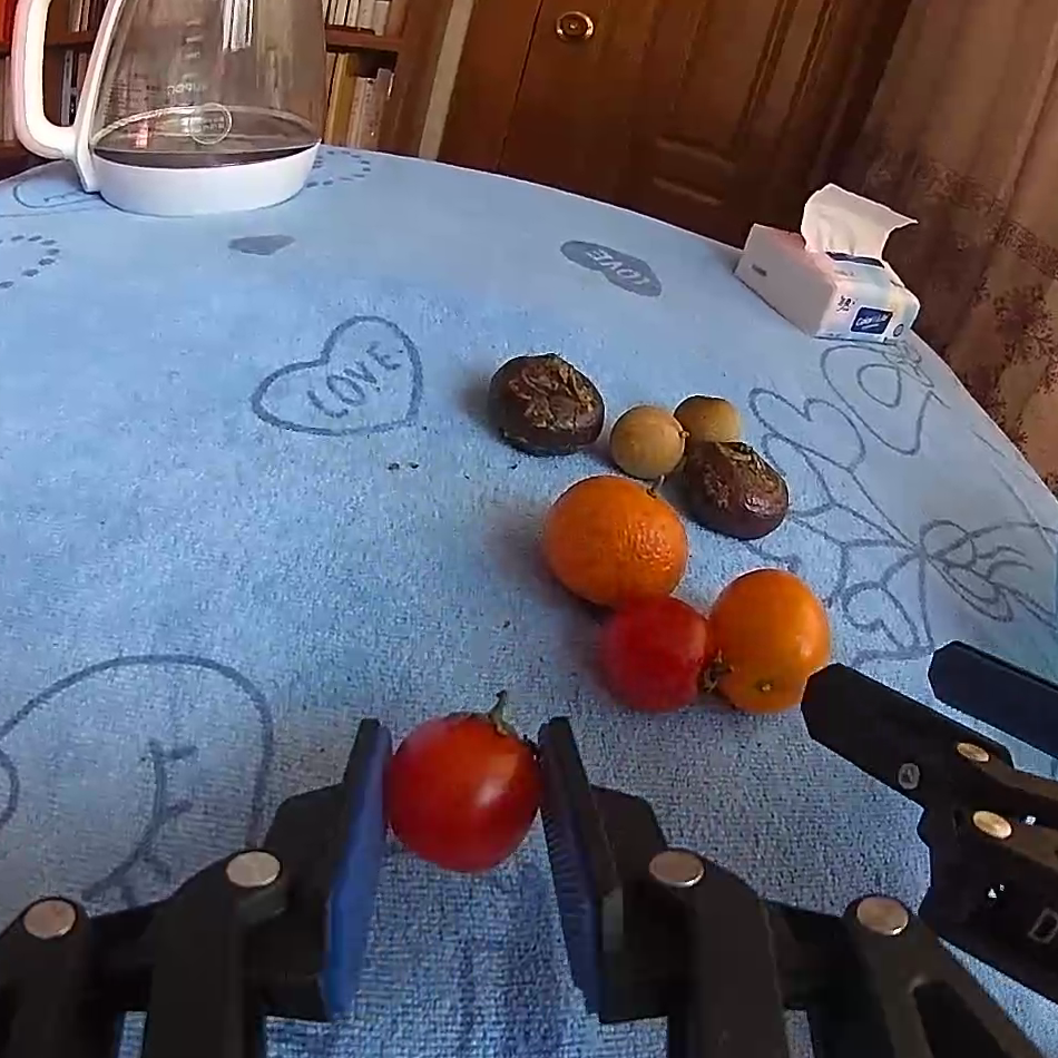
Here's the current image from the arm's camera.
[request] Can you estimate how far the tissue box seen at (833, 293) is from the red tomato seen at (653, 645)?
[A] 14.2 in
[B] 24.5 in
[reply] [A]
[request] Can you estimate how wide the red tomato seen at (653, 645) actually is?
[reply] 1.1 in
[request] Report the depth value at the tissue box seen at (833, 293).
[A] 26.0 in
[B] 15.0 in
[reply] [B]
